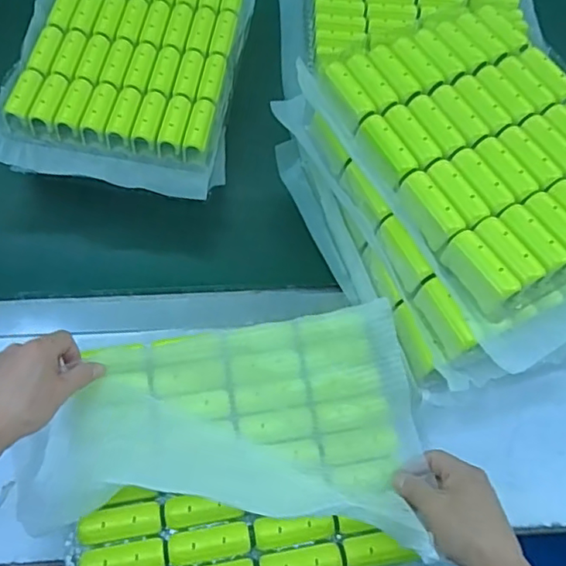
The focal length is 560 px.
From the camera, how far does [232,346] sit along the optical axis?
61.0cm

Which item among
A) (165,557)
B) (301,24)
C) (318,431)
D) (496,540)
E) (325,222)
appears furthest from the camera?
(301,24)

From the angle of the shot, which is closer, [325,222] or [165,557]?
[165,557]

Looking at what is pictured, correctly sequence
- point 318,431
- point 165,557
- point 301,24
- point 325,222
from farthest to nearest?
point 301,24 > point 325,222 > point 318,431 > point 165,557

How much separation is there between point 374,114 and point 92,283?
18.33 inches

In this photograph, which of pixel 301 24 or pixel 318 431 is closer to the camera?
pixel 318 431

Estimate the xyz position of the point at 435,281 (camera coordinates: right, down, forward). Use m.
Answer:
(0.155, -0.002, 0.585)

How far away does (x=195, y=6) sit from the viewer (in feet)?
2.558

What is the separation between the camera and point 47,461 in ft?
1.637

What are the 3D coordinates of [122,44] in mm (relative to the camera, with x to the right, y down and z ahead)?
(-216, -322, 740)

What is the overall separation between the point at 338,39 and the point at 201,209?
32.5cm

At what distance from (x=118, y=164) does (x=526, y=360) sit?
51.6 centimetres

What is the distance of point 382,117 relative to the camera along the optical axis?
1.993 feet

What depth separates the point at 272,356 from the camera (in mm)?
604

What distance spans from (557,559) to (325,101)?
4.429 feet

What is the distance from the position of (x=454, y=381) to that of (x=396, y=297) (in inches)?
4.32

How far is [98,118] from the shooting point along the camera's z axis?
68.2 centimetres

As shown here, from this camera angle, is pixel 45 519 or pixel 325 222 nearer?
pixel 45 519

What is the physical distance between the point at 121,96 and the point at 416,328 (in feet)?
1.510

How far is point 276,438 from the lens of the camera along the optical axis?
0.584m

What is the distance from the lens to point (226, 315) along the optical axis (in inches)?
28.59

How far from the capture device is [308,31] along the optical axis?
33.10 inches

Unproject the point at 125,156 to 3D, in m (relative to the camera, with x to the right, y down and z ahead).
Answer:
(-0.202, -0.161, 0.706)
